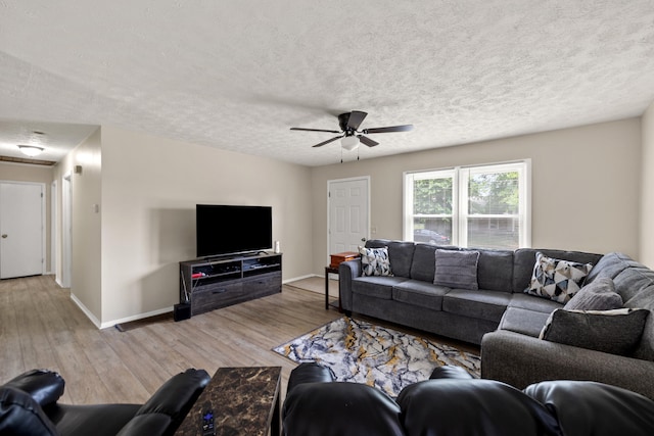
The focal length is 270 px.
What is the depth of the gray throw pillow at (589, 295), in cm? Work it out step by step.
Endpoints: (564, 306), (623, 306)
Physical span ≈ 38.5 cm
Span in the image = 623 - 564 = 59 px
Depth = focal length × physical span / span in the image = 270 × 38.5 / 59 = 176.2 cm
